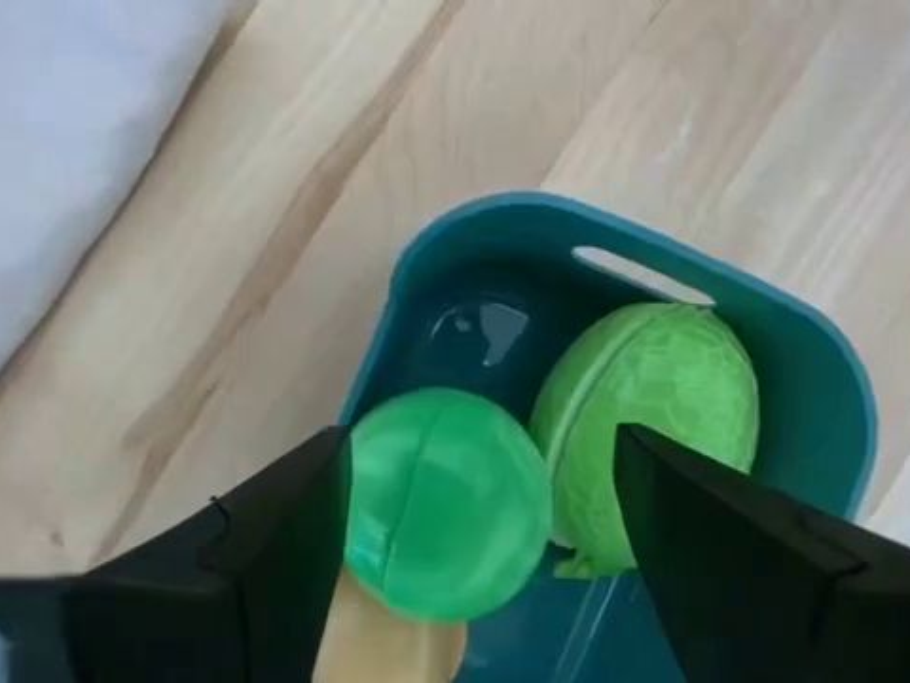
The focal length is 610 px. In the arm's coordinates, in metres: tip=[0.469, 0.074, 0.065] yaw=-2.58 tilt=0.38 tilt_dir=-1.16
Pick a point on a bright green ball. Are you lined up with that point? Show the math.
Bright green ball: at (442, 503)
Spot straight below the gripper: (475, 442)
Error right in the image ≈ -0.007 m
Error up in the image ≈ -0.011 m
Image right, in the arm's axes = (cos(yaw), sin(yaw)) = (cos(-2.58), sin(-2.58)) = (-0.846, -0.533)
Image up, in the arm's axes = (-sin(yaw), cos(yaw)) = (0.533, -0.846)
Move = error right × image right + error up × image up = -0.007 × (-0.846, -0.533) + (-0.011) × (0.533, -0.846) = (0.000, 0.013) m
Target = tip + move = (0.469, 0.074) + (0.000, 0.013) = (0.469, 0.087) m
Length of the move = √(0.000² + 0.013²) = 0.013 m
Lined up (within 0.02 m)? 0.013 < 0.02, so yes
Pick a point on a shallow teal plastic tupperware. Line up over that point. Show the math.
Shallow teal plastic tupperware: at (799, 361)
Spot straight below the gripper: (475, 442)
Error right in the image ≈ 0.069 m
Error up in the image ≈ 0.016 m
Image right, in the arm's axes = (cos(yaw), sin(yaw)) = (cos(-2.58), sin(-2.58)) = (-0.846, -0.533)
Image up, in the arm's axes = (-sin(yaw), cos(yaw)) = (0.533, -0.846)
Move = error right × image right + error up × image up = 0.069 × (-0.846, -0.533) + 0.016 × (0.533, -0.846) = (-0.050, -0.050) m
Target = tip + move = (0.469, 0.074) + (-0.050, -0.050) = (0.419, 0.024) m
Length of the move = √((-0.050)² + (-0.050)²) = 0.071 m
Lined up to begin with (within 0.02 m)? 0.071 ≥ 0.02, so no
